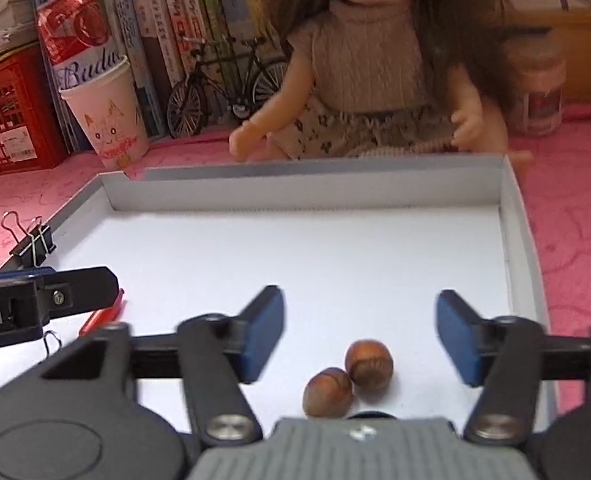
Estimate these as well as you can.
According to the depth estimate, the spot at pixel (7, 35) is 39.7 cm from the camera.
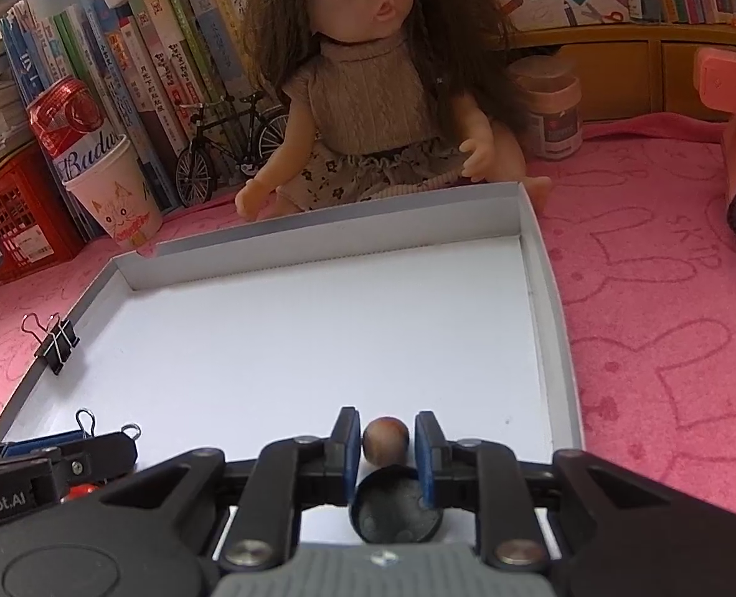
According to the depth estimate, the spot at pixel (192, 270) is 31.6 cm from the camera.
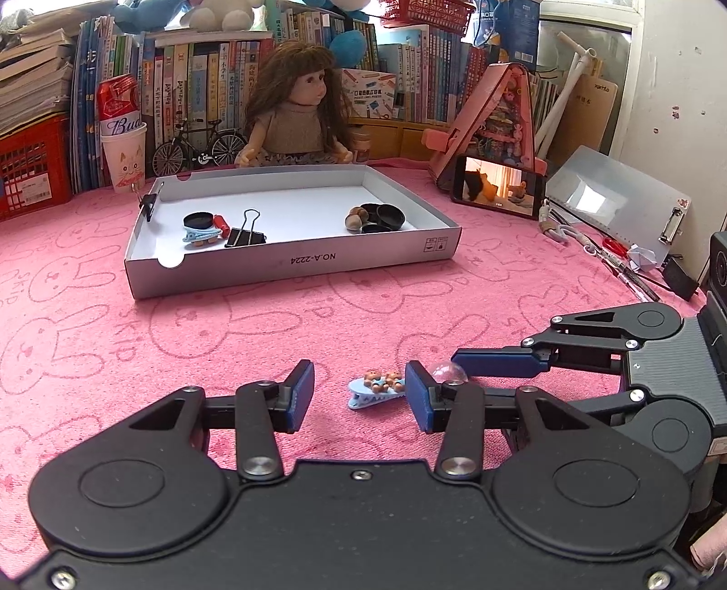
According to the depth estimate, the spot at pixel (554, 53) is 74.6 cm from the camera.
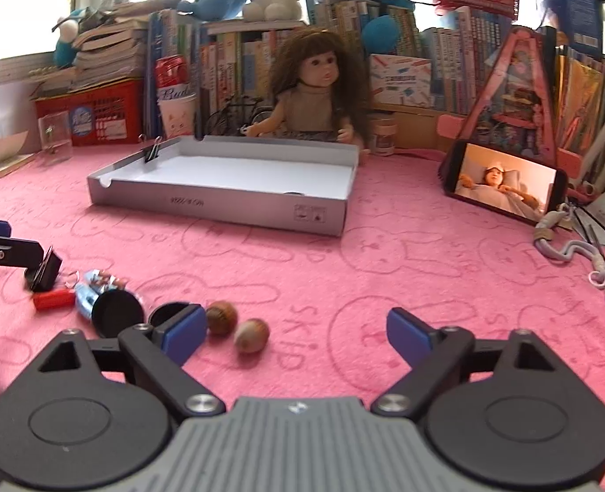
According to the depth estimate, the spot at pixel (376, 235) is 30.1 cm from the camera.
